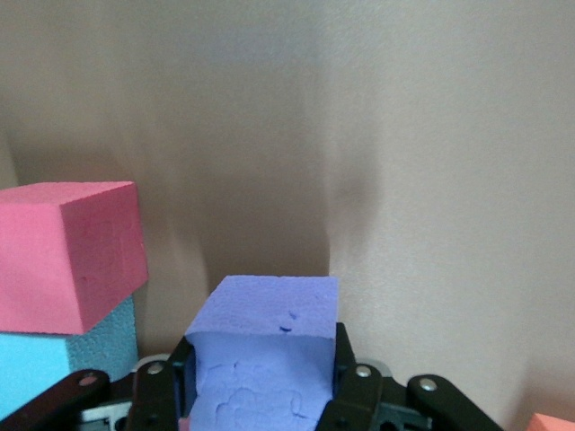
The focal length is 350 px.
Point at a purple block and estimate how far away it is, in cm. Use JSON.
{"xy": [262, 332], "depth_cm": 12.7}
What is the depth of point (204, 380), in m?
0.13
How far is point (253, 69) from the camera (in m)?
0.18
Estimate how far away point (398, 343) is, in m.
0.21
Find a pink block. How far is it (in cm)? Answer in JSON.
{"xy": [73, 255], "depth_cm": 14.6}
